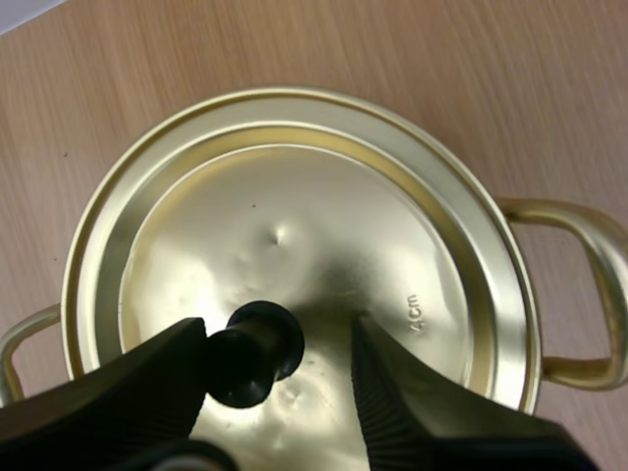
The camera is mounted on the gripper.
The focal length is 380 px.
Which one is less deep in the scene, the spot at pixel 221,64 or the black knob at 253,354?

the black knob at 253,354

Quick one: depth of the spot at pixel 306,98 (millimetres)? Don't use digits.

one hundred twenty-six millimetres

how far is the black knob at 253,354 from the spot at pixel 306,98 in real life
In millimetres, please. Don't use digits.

eighty-two millimetres

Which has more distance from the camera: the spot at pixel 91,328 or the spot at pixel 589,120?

the spot at pixel 589,120

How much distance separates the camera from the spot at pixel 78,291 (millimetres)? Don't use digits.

one hundred forty-one millimetres

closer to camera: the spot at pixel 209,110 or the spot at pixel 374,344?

the spot at pixel 374,344

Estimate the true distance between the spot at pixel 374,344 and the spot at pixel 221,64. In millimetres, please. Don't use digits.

one hundred seventy-two millimetres

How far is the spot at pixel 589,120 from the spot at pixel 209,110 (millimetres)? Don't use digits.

one hundred sixty-one millimetres

